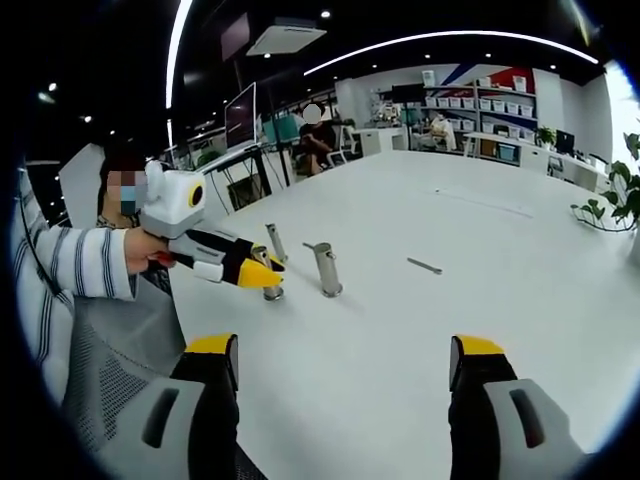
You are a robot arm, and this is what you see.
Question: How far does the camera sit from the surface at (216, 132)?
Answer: 162.0 in.

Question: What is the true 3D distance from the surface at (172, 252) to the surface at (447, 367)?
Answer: 11.3 in.

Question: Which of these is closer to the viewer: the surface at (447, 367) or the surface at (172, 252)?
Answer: The surface at (447, 367).

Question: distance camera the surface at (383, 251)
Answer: 12.1 in.

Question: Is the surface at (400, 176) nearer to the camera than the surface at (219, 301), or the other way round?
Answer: The surface at (219, 301).

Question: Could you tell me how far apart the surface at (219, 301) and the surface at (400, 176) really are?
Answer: 23.5 in.

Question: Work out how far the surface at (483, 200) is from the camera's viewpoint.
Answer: 15.5 in.

